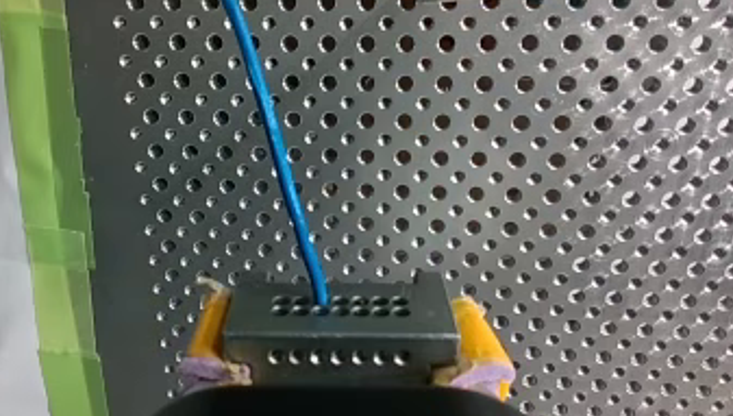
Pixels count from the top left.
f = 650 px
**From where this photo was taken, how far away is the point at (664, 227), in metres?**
0.362

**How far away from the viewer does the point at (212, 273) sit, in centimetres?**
39.6

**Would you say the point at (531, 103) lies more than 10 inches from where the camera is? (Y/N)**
Y

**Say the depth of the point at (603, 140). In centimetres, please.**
34.5

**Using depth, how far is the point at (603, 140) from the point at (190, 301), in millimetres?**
257

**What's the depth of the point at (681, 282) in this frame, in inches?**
14.6

